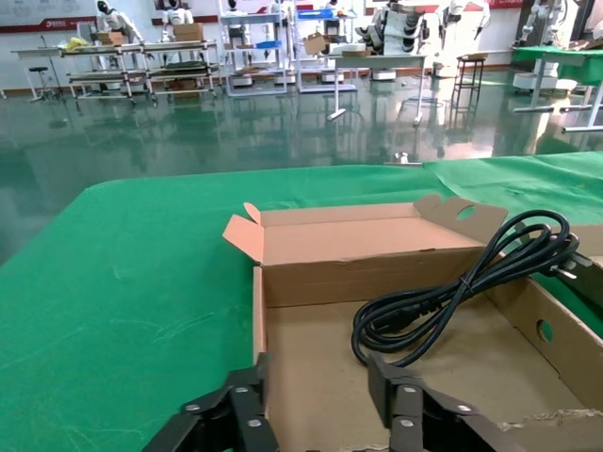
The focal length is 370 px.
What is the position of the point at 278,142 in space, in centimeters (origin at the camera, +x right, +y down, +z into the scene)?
(-18.1, -71.9, 326.7)

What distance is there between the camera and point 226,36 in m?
4.532

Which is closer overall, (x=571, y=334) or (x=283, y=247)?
(x=571, y=334)

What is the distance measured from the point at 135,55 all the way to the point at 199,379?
5.360 metres

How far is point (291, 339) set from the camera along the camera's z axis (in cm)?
34.0

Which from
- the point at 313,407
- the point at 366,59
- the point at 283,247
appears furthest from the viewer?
the point at 366,59

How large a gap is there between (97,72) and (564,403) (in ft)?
18.290

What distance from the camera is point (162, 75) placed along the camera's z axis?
15.275ft

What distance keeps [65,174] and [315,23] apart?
3263 millimetres

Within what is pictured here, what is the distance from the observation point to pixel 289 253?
0.419 meters

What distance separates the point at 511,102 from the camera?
4.128 m

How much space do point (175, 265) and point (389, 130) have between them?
325.0 cm

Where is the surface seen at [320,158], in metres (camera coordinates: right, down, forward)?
(0.169, -0.508, 2.871)

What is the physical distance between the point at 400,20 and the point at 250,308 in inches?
119.38

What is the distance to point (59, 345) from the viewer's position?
342 mm

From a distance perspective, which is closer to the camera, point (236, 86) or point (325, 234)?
point (325, 234)

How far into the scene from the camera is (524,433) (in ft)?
0.722

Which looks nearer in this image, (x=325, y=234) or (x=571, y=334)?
(x=571, y=334)

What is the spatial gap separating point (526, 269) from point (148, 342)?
0.348 m

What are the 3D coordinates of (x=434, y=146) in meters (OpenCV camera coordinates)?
(1.101, -0.631, 2.987)

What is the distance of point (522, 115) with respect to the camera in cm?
366.6

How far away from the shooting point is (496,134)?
3.172 meters

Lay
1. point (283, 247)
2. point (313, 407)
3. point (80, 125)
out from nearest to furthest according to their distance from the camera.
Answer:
point (313, 407) → point (283, 247) → point (80, 125)
